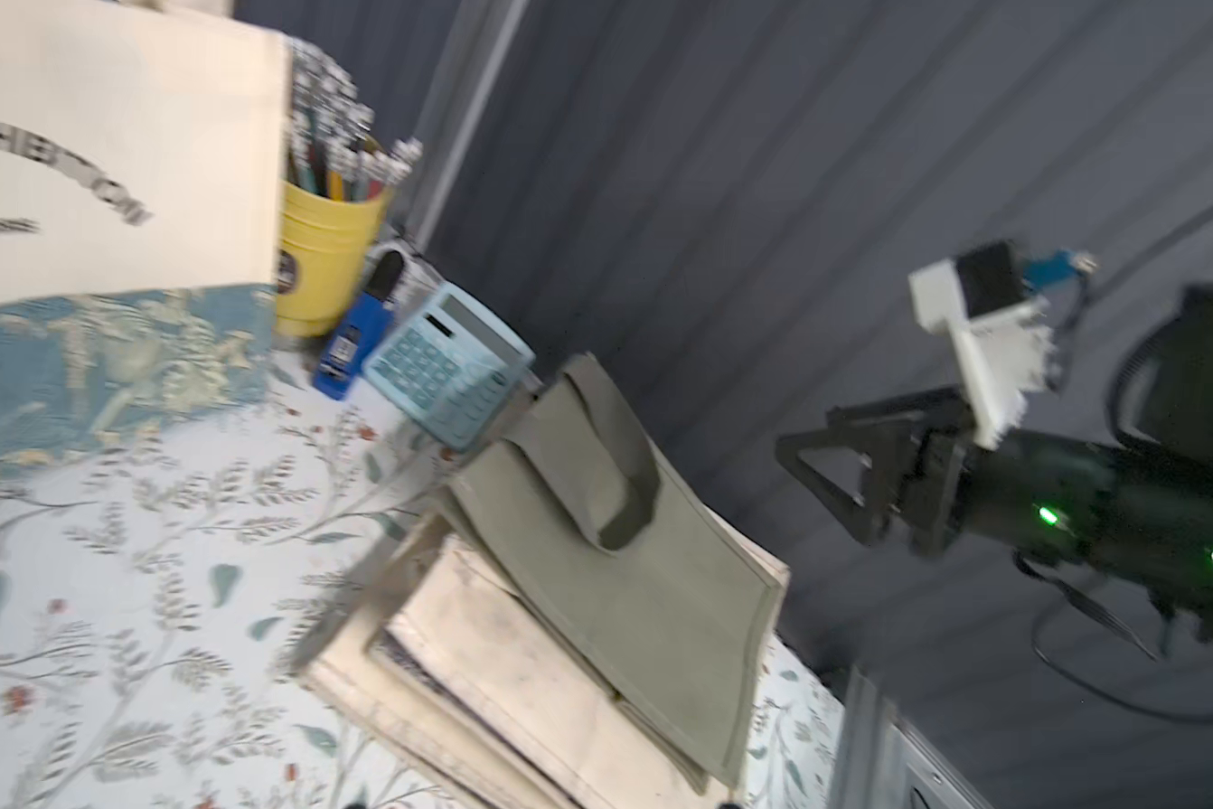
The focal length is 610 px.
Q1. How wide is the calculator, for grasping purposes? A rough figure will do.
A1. Approximately 0.12 m

